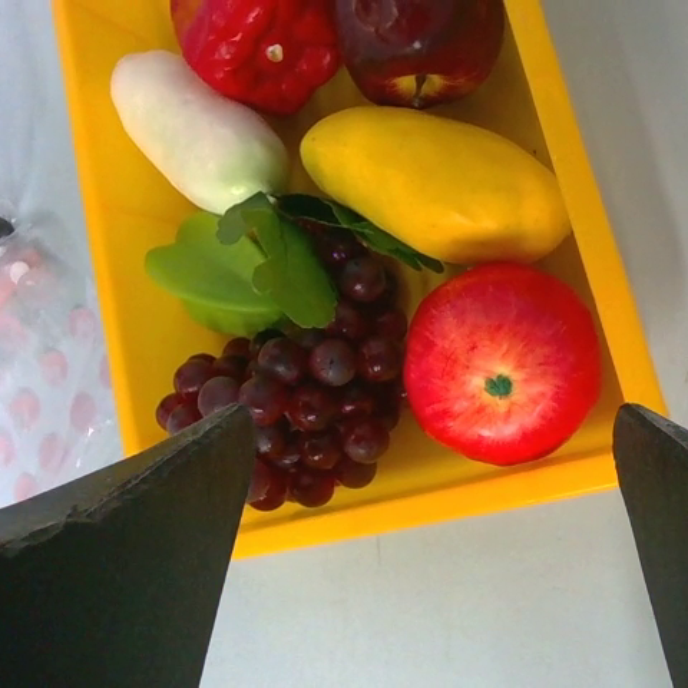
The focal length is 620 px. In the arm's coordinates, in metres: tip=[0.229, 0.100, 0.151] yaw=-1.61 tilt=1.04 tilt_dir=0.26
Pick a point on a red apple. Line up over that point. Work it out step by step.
Red apple: pixel (502, 361)
Spot straight below the gripper: (519, 411)
Gap right in the picture ≈ -0.005 m
Gap up in the picture ≈ 0.017 m
Picture right, in the arm's axes = (cos(yaw), sin(yaw)) = (cos(-1.61), sin(-1.61)) = (-0.039, -0.999)
Picture up, in the arm's axes = (-sin(yaw), cos(yaw)) = (0.999, -0.039)
Move = gap right × picture right + gap up × picture up = -0.005 × (-0.039, -0.999) + 0.017 × (0.999, -0.039) = (0.017, 0.004) m
New position = tip + move = (0.229, 0.100) + (0.017, 0.004) = (0.246, 0.104) m
Distance to move = √(0.017² + 0.004²) = 0.017 m
Lined up already (within 0.02 m)? 0.017 < 0.02, so yes
